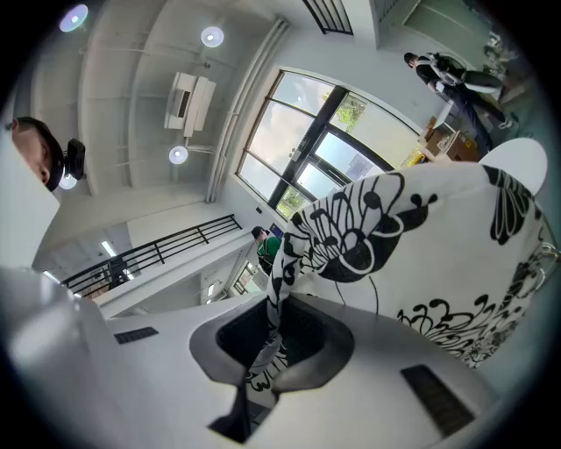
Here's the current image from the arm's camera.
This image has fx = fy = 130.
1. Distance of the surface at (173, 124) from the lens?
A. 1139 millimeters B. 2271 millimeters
B
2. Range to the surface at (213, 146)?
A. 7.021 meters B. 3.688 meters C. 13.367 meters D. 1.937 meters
B
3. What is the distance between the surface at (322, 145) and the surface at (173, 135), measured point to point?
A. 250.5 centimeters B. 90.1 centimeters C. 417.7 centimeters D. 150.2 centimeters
C
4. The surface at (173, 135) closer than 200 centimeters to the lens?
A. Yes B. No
B
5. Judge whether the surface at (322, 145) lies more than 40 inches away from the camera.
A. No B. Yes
B
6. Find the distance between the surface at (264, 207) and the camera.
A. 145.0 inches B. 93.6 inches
A
